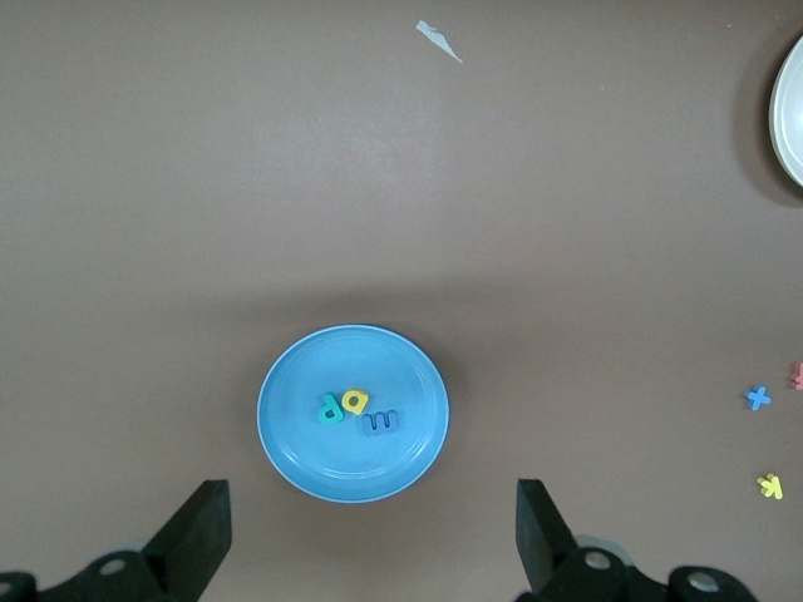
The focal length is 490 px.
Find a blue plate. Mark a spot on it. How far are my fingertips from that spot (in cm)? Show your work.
Where the fingertips would meet: pixel (374, 490), depth ≈ 16.4 cm
Blue plate: pixel (355, 458), depth ≈ 53.2 cm
Forward = object depth − fingertip depth = 53.2 − 16.4 = 36.8 cm
Right of the fingertips ≈ -4.4 cm
Down from the fingertips ≈ 10.4 cm
Straight-line distance = √(forward² + right² + down²) = √(36.8² + (-4.4)² + 10.4²) = 38.5 cm
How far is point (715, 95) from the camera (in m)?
0.49
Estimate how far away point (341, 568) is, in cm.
56.5
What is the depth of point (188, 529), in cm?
12.1
